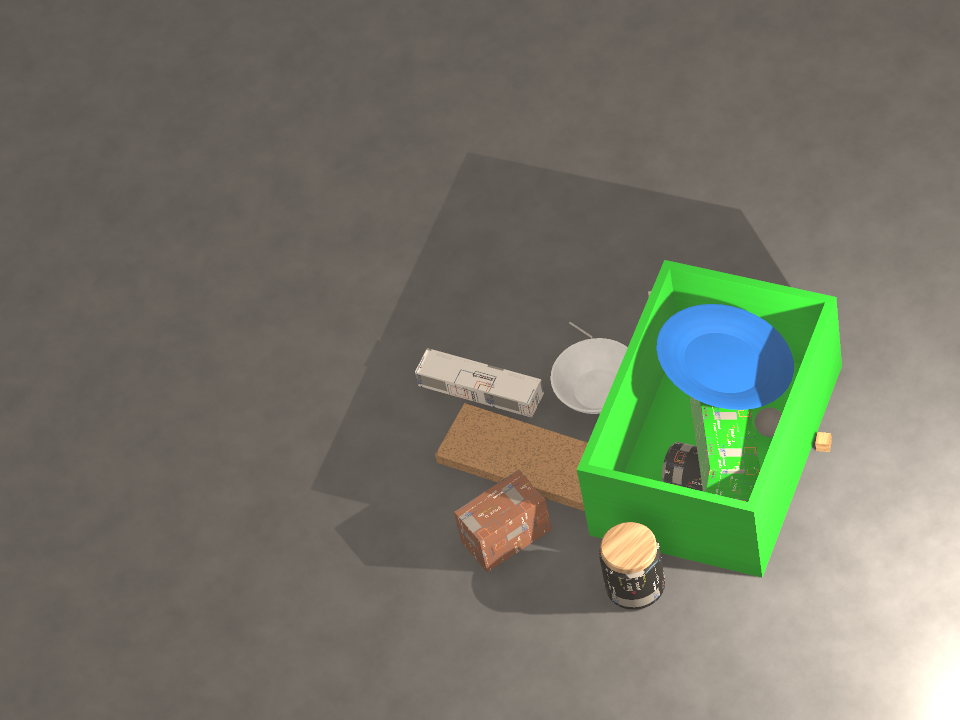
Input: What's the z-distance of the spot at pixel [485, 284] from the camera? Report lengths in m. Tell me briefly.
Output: 5.29 m, roughly.
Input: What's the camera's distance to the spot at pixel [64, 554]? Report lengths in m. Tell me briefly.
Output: I'd estimate 5.10 m.
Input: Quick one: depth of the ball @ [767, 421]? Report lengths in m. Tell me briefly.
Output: It's roughly 5.02 m from the lens.
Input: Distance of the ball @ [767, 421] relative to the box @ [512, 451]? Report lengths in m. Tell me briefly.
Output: Around 0.37 m, point to point.
